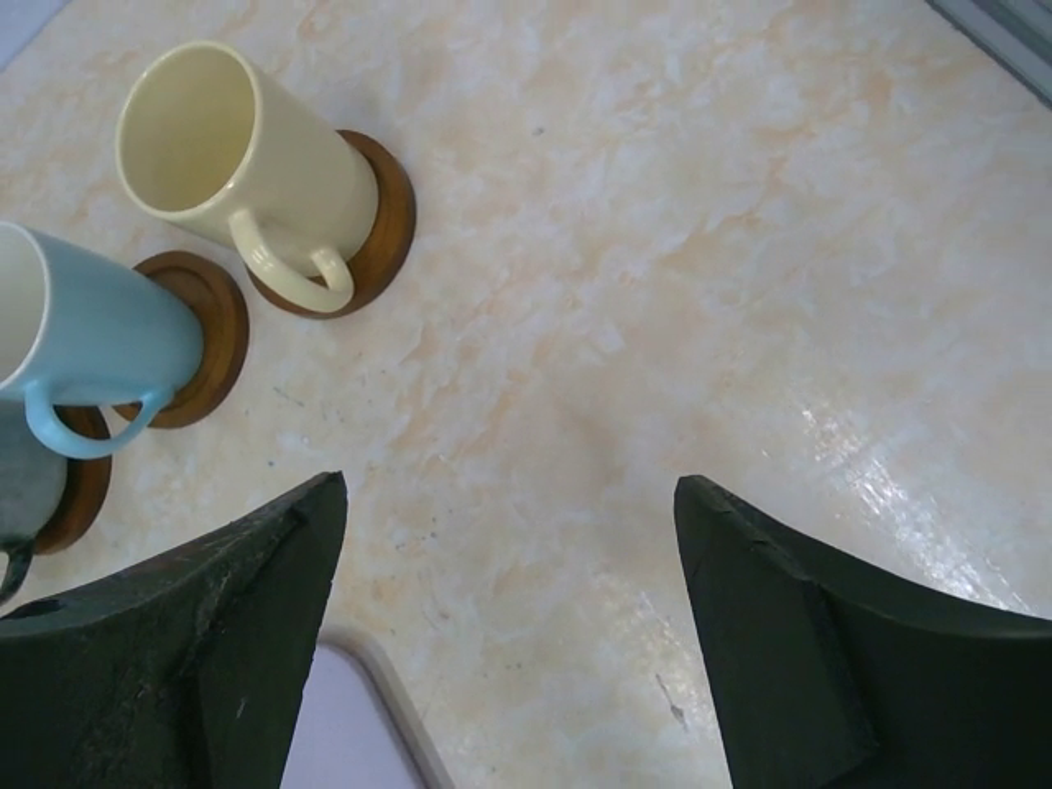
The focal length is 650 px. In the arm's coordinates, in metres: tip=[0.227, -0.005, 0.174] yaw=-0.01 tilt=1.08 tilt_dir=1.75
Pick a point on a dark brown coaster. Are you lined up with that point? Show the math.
Dark brown coaster: at (203, 286)
Spot straight below the gripper: (628, 503)
Error right in the picture ≈ -0.247 m
Error up in the picture ≈ 0.127 m
Picture right, in the arm's axes = (cos(yaw), sin(yaw)) = (cos(-0.01), sin(-0.01)) = (1.000, -0.010)
Picture up, in the arm's axes = (-sin(yaw), cos(yaw)) = (0.010, 1.000)
Move = error right × picture right + error up × picture up = -0.247 × (1.000, -0.010) + 0.127 × (0.010, 1.000) = (-0.246, 0.129) m
Goal = tip + move = (0.227, -0.005) + (-0.246, 0.129) = (-0.019, 0.124) m
Length of the move = √((-0.246)² + 0.129²) = 0.278 m
Lined up (within 0.02 m)? 0.278 ≥ 0.02, so no
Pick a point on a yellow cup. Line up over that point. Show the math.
Yellow cup: at (224, 156)
Spot straight below the gripper: (628, 503)
Error right in the picture ≈ -0.182 m
Error up in the picture ≈ 0.166 m
Picture right, in the arm's axes = (cos(yaw), sin(yaw)) = (cos(-0.01), sin(-0.01)) = (1.000, -0.010)
Picture up, in the arm's axes = (-sin(yaw), cos(yaw)) = (0.010, 1.000)
Move = error right × picture right + error up × picture up = -0.182 × (1.000, -0.010) + 0.166 × (0.010, 1.000) = (-0.180, 0.168) m
Goal = tip + move = (0.227, -0.005) + (-0.180, 0.168) = (0.047, 0.163) m
Length of the move = √((-0.180)² + 0.168²) = 0.246 m
Lined up to begin with (within 0.02 m)? 0.246 ≥ 0.02, so no
